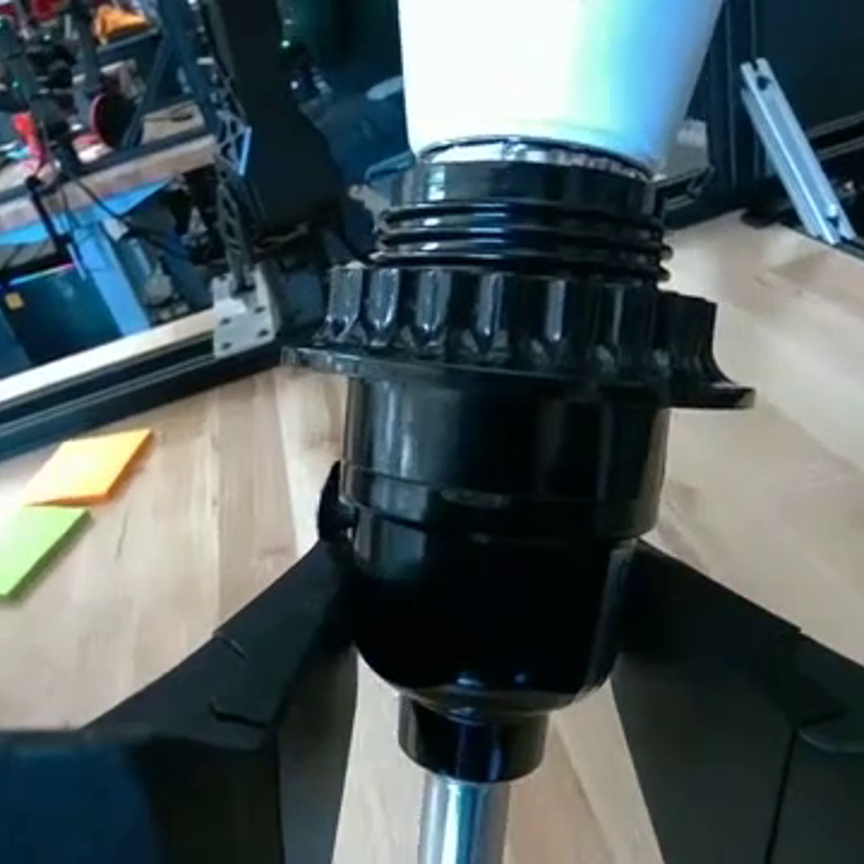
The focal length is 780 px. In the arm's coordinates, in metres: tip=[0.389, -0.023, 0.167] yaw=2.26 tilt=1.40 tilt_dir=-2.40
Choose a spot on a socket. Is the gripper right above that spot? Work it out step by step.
Socket: pixel (488, 481)
Where the gripper would land: (494, 574)
Offset right in the picture ≈ 0.004 m
Offset up in the picture ≈ -0.017 m (measured in the arm's xy plane; from this camera angle, the point appears above the landing spot)
Picture right, in the arm's axes = (cos(yaw), sin(yaw)) = (cos(2.26), sin(2.26)) = (-0.636, 0.772)
Picture up, in the arm's axes = (-sin(yaw), cos(yaw)) = (-0.772, -0.636)
Move = offset right · picture right + offset up · picture up = 0.004 · (-0.636, 0.772) + (-0.017) · (-0.772, -0.636) = (0.011, 0.014) m
New position = tip + move = (0.389, -0.023) + (0.011, 0.014) = (0.400, -0.009) m
Length of the move = √(0.011² + 0.014²) = 0.018 m
Lined up (within 0.02 m)? 0.018 < 0.02, so yes
